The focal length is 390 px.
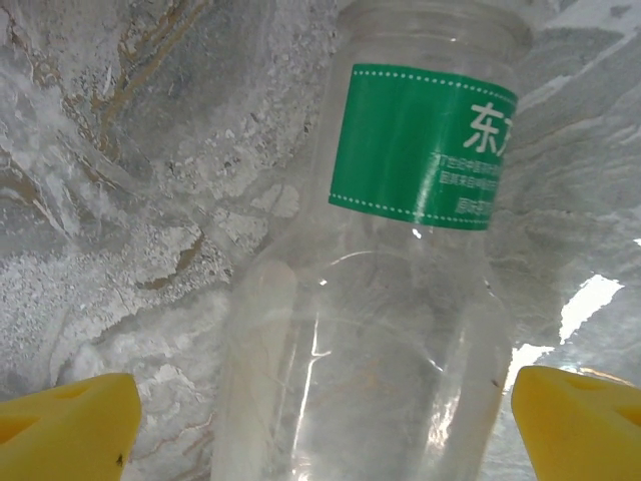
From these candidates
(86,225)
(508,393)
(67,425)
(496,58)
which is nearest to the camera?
(67,425)

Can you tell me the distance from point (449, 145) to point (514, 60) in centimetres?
3.2

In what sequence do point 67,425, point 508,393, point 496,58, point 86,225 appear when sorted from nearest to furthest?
1. point 67,425
2. point 496,58
3. point 508,393
4. point 86,225

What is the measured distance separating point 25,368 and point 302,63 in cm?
19.3

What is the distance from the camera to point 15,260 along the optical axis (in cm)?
17.2

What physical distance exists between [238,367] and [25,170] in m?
0.118

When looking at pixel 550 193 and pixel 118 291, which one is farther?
pixel 118 291

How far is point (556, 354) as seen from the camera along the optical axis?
0.117m

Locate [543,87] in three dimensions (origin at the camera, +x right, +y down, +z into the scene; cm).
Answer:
(5.8, -4.0, 10.2)

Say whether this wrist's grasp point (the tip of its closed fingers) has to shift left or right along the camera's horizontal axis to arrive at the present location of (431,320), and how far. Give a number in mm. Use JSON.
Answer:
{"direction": "right", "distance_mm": 33}

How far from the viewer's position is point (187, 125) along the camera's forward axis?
0.438ft

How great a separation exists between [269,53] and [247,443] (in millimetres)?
145

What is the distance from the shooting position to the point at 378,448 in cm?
13.6

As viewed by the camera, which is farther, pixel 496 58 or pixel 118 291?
pixel 118 291

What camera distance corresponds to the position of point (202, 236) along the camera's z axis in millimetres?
142

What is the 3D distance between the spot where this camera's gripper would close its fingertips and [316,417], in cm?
5.6

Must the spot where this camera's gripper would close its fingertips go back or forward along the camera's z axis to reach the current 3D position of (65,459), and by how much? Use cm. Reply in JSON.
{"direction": "back", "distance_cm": 2.4}

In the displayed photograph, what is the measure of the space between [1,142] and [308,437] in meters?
0.170

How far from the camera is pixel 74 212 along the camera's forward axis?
0.156 m

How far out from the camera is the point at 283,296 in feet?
0.450

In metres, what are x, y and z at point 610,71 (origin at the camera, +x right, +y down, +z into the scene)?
(0.073, -0.043, 0.097)

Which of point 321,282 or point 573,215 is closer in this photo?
point 573,215

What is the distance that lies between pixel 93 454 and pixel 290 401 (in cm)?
7.6

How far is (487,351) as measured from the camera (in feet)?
0.398

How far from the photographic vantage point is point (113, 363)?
0.558ft

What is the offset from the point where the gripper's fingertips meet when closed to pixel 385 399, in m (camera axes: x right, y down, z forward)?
(0.020, 0.018, 0.038)

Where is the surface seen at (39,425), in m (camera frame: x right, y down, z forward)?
(-0.049, 0.032, 0.067)
